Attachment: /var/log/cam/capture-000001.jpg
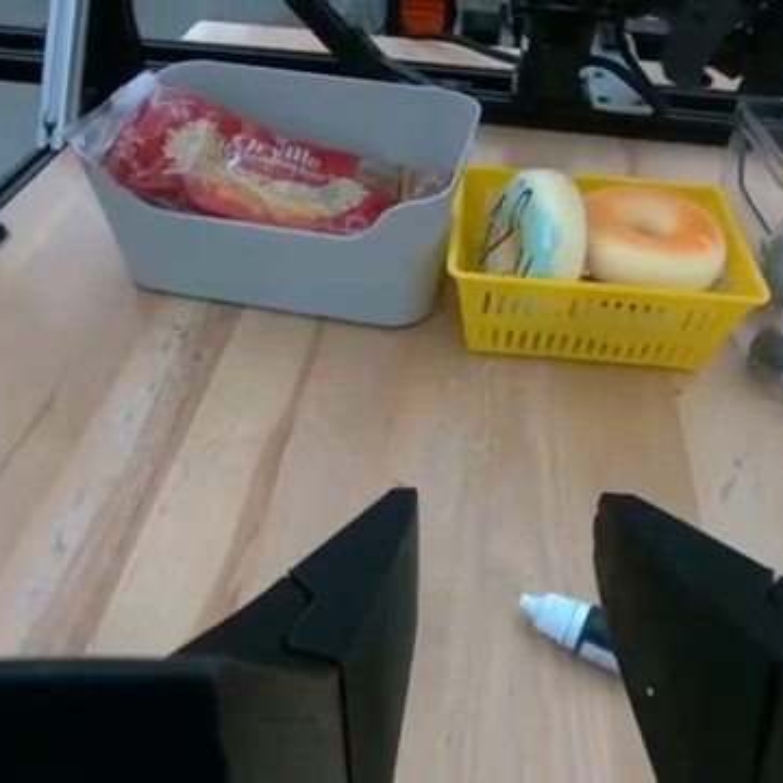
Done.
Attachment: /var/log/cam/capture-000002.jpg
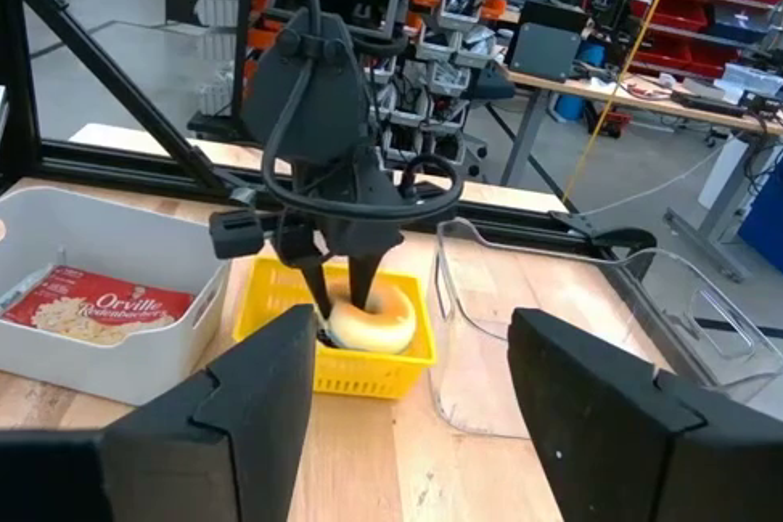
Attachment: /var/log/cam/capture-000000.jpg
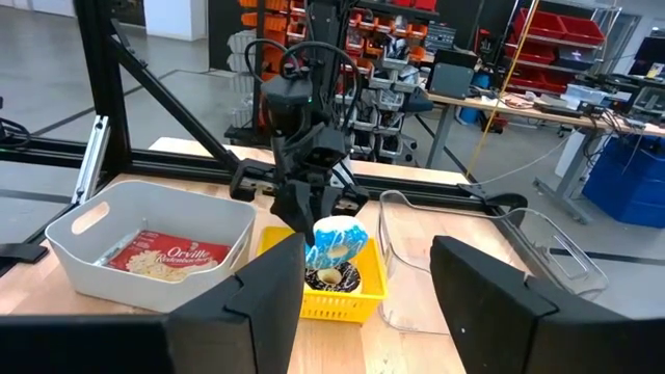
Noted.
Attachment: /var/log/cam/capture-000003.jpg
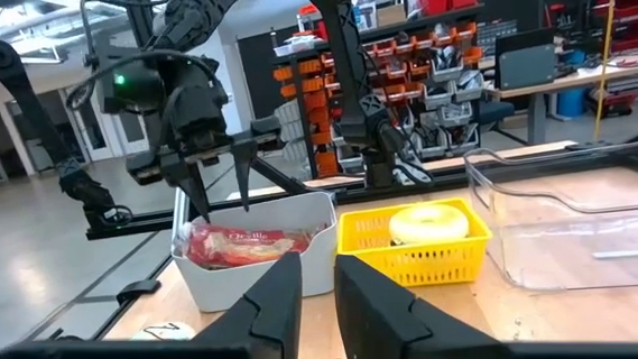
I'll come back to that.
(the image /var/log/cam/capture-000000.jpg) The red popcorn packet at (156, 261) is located 0.40 m from the end effector's fingertips.
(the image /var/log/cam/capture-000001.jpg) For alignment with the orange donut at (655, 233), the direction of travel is right.
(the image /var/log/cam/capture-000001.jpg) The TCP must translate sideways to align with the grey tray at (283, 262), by 0.09 m to the left.
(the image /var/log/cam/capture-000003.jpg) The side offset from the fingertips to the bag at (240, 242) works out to 0.06 m to the left.
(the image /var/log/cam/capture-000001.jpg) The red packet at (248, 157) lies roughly 0.34 m from the fingertips.
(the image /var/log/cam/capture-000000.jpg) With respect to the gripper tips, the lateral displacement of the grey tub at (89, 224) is 0.31 m to the left.
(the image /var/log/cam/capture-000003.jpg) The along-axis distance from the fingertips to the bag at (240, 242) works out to 0.31 m.
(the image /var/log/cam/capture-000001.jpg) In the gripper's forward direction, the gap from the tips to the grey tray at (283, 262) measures 0.27 m.
